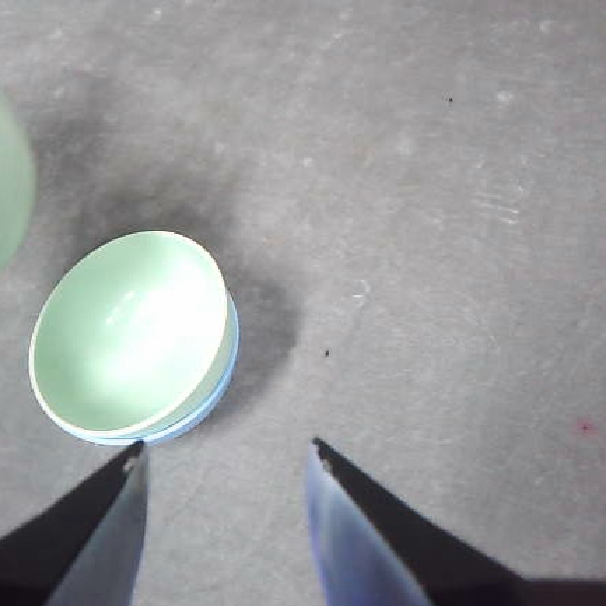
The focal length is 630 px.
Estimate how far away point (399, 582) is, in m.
0.082
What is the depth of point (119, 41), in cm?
61.1
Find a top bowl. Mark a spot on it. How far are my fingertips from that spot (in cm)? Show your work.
Where the fingertips would meet: at (228, 455), depth ≈ 13.4 cm
Top bowl: at (129, 329), depth ≈ 43.7 cm
Forward = object depth - fingertip depth = 43.7 - 13.4 = 30.3 cm
Right of the fingertips ≈ -6.9 cm
Down from the fingertips ≈ -2.9 cm
Total distance = √(forward² + right² + down²) = √(30.3² + (-6.9)² + (-2.9)²) = 31.2 cm
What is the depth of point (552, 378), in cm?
39.5
